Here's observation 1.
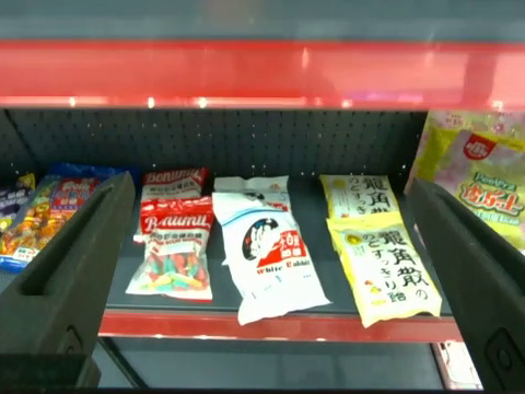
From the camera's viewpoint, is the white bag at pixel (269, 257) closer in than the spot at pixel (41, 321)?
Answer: no
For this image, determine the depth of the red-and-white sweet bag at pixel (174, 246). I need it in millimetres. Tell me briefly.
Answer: About 560 millimetres from the camera.
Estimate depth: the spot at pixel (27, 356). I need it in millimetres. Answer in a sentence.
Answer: It's 62 millimetres away.
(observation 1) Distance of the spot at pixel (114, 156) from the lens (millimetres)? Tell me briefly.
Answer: Close to 675 millimetres.
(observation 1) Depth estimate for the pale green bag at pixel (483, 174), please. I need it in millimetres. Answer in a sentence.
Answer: It's about 520 millimetres away.
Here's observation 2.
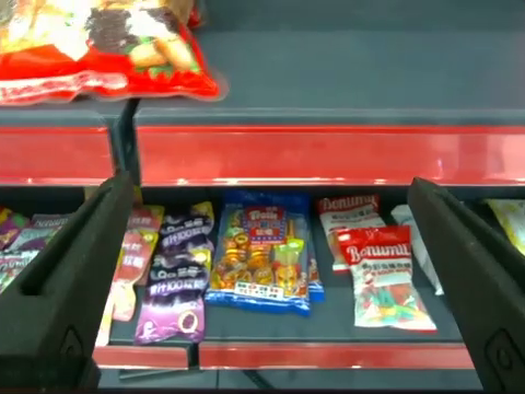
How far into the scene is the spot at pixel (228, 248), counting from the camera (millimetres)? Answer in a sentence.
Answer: It's 603 millimetres away.
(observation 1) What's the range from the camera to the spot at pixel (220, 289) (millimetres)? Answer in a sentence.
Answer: The camera is 542 millimetres from the spot at pixel (220, 289).
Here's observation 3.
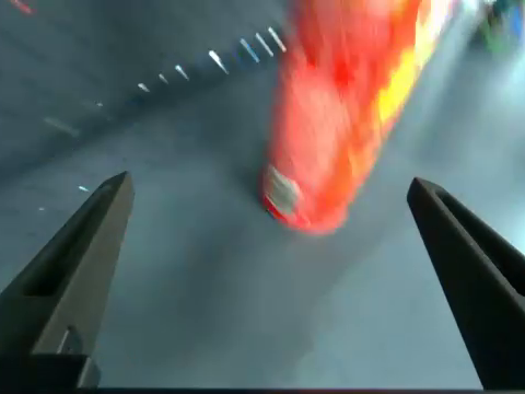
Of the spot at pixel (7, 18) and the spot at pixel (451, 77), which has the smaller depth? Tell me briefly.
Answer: The spot at pixel (7, 18), it seems.
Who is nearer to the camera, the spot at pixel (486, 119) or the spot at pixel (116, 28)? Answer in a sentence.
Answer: The spot at pixel (116, 28) is in front.
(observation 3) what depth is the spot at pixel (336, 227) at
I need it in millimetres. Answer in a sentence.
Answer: Its depth is about 282 millimetres.
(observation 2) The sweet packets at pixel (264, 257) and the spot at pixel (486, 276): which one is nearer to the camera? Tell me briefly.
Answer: Looks like the spot at pixel (486, 276).
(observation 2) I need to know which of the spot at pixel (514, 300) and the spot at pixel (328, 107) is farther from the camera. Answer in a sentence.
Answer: That would be the spot at pixel (328, 107).
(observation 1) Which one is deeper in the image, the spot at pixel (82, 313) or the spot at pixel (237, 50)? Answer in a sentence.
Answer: The spot at pixel (237, 50) is the more distant one.
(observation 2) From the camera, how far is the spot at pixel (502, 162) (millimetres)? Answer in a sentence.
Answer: It's 243 millimetres away.
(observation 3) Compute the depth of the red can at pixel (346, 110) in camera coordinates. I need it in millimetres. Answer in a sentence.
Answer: It's about 191 millimetres away.
